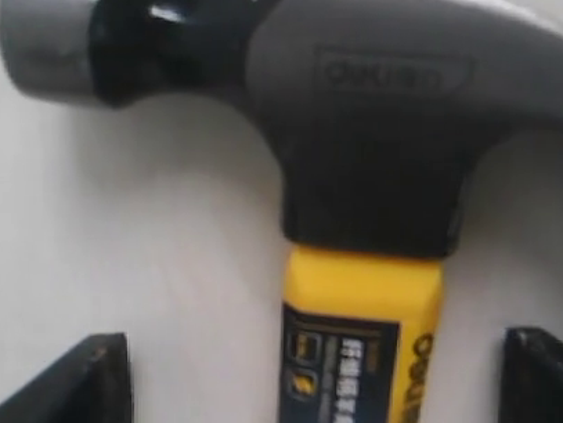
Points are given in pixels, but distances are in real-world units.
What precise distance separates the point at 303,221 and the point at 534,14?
0.129 ft

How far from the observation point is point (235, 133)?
0.369ft

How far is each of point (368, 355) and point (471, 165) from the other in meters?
0.03

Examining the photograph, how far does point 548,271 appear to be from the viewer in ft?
0.38

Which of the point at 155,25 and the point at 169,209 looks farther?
the point at 169,209

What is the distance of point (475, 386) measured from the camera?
12.6 cm

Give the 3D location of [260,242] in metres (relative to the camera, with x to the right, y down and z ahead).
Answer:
(-0.004, 0.005, 0.119)

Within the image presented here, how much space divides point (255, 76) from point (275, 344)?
0.193ft

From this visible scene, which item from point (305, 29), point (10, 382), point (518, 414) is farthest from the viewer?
point (10, 382)

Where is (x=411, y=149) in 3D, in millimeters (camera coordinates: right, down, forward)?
(17, -8, 87)

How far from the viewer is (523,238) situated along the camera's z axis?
115mm

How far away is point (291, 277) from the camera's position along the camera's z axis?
0.10 m

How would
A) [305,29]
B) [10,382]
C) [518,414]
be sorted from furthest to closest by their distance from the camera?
[10,382] > [518,414] > [305,29]

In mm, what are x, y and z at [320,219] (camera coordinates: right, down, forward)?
(5, 1, 93)

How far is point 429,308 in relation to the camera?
98mm

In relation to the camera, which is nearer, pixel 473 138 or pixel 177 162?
pixel 473 138

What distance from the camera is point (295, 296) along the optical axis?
0.10 m

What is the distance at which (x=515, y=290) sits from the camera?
11.8 centimetres

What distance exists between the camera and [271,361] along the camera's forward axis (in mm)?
128

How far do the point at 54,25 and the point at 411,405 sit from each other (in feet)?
0.24

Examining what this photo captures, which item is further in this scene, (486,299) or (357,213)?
(486,299)
